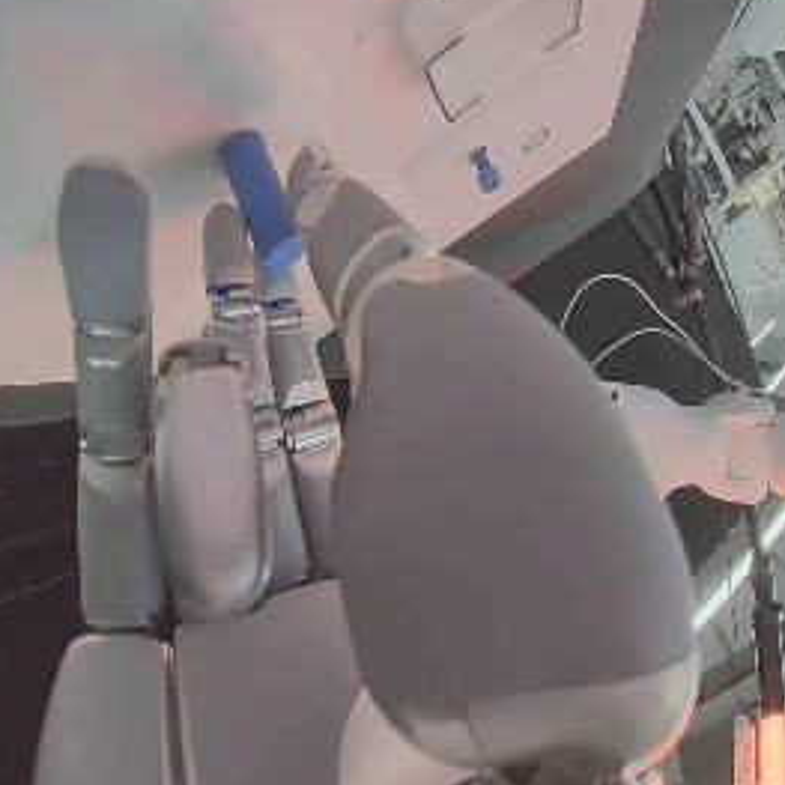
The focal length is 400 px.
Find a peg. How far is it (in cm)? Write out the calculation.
Pixel: (261, 204)
Edges: (236, 136), (288, 266)
Span in pixels = sqrt((288 - 236)^2 + (266 - 136)^2) = 140 px
Physical span: about 4.3 cm
Distance from the camera = focal length * physical span / span in pixels = 400 * 4.3 / 140 = 12.3 cm
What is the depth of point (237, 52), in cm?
10.8
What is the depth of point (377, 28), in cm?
12.6
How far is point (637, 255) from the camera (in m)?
0.675
